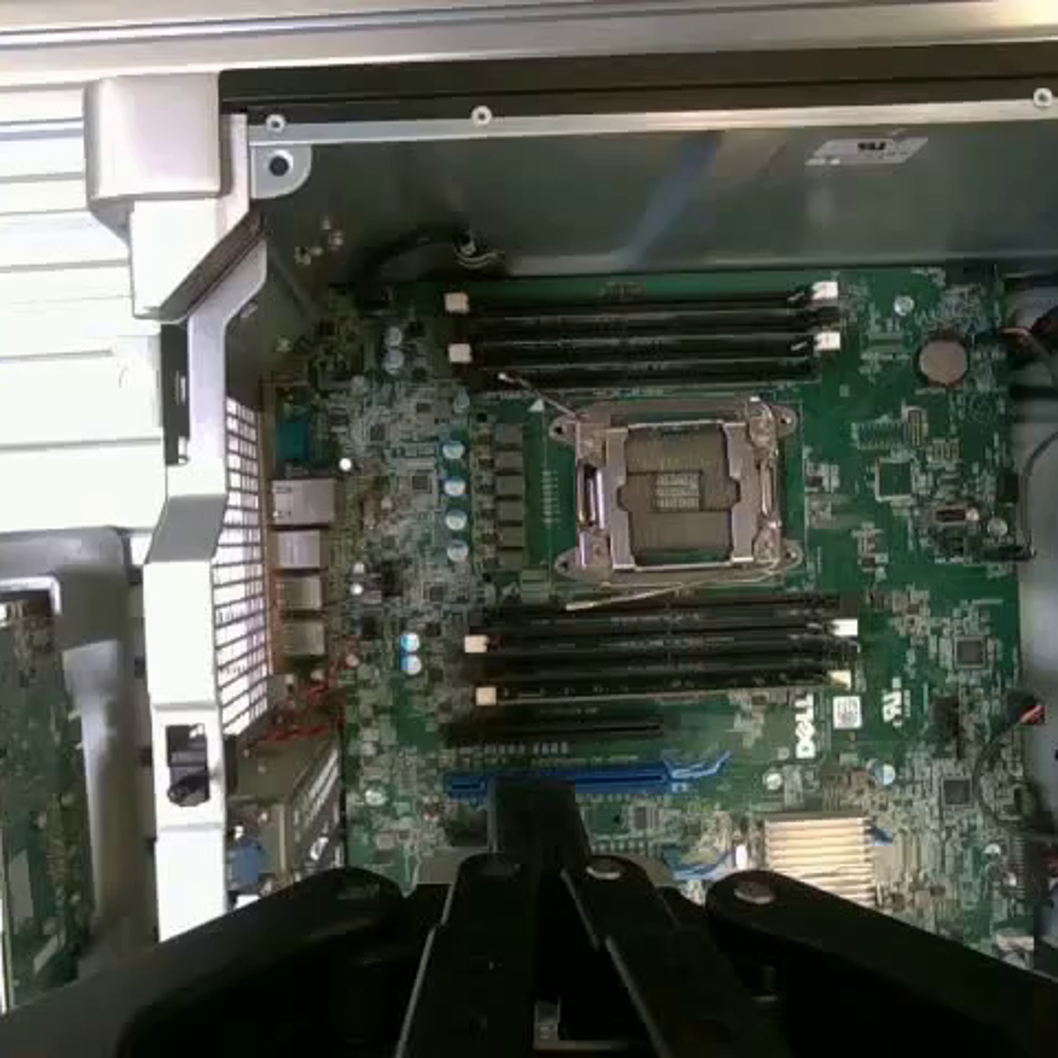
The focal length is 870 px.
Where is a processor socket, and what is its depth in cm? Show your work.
Location: (677, 474)
Edge pixels: (576, 495), (778, 489)
Apparent span = √((778 − 576)² + (495 − 489)²) = 202 px
Physical span ≈ 8.3 cm
Depth = focal length × physical span ÷ apparent span = 870 × 8.3 ÷ 202 = 35.7 cm
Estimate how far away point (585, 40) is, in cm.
37.0
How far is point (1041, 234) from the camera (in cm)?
33.0
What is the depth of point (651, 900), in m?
0.106
